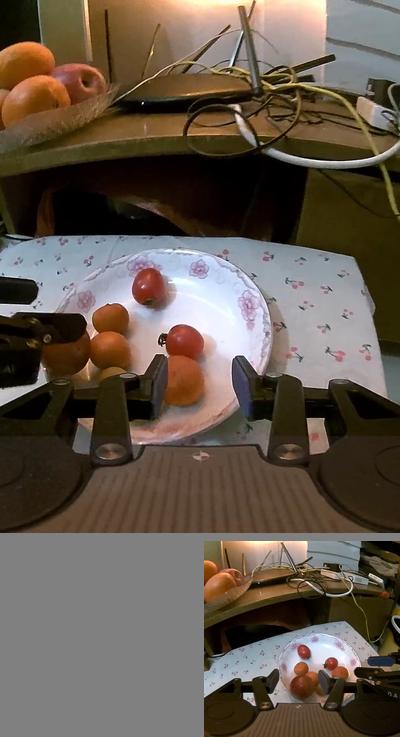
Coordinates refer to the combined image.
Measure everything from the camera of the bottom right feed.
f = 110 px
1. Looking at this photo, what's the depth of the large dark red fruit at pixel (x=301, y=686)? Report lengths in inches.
6.5 in
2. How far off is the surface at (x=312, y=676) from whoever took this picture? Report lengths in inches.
8.1 in
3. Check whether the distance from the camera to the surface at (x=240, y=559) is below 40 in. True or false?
true
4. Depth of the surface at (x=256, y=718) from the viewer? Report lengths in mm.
44 mm
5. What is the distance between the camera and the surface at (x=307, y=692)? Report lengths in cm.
16.7 cm
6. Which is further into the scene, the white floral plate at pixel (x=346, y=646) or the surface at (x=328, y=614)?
the surface at (x=328, y=614)
